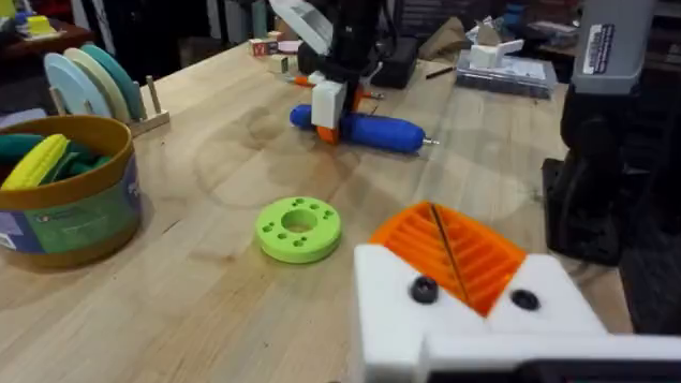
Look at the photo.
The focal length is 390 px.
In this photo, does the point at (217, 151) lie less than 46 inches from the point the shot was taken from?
yes
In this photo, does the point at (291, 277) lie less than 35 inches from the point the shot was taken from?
yes
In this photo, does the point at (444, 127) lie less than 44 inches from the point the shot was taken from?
yes
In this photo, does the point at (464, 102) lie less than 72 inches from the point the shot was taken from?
yes
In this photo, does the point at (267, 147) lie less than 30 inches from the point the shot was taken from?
yes
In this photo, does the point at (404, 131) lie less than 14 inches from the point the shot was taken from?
no
